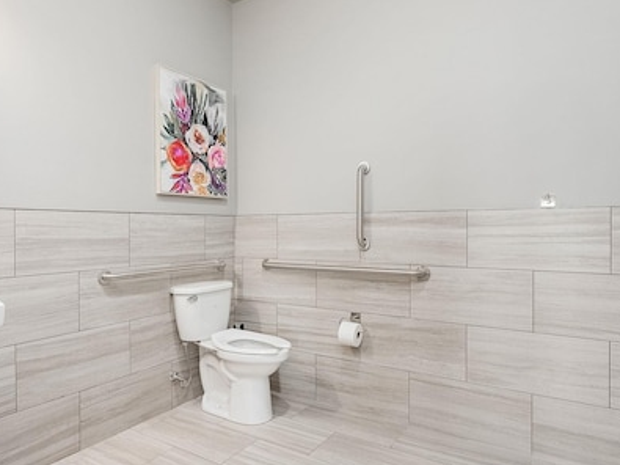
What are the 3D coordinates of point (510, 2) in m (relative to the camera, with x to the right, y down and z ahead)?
(0.92, -1.06, 2.15)

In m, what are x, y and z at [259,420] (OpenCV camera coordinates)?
(-0.28, 1.01, 2.44)

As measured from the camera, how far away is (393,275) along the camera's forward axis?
2.43m

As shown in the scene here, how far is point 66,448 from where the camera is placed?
6.65 feet

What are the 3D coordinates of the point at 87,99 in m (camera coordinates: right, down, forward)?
(-1.08, -0.64, 2.11)

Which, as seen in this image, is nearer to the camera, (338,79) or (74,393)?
(74,393)

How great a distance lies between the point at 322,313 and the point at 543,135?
4.69 ft

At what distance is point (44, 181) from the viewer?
6.35 ft

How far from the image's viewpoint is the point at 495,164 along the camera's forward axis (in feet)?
7.17

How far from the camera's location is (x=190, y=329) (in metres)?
2.51

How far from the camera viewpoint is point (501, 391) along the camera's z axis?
217 centimetres

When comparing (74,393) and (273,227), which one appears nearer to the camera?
(74,393)

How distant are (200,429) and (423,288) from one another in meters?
1.37

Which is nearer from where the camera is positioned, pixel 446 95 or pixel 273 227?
pixel 446 95

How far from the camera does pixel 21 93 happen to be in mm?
1848

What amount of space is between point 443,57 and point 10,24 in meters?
1.98

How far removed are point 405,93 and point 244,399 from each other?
1.84m

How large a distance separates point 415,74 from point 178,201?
4.85 feet

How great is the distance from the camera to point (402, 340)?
2.40 m

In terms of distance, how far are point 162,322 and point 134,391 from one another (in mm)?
384

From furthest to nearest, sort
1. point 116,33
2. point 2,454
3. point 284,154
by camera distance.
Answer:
1. point 284,154
2. point 116,33
3. point 2,454

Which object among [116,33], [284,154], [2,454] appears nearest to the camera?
[2,454]

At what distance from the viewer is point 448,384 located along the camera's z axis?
229 cm
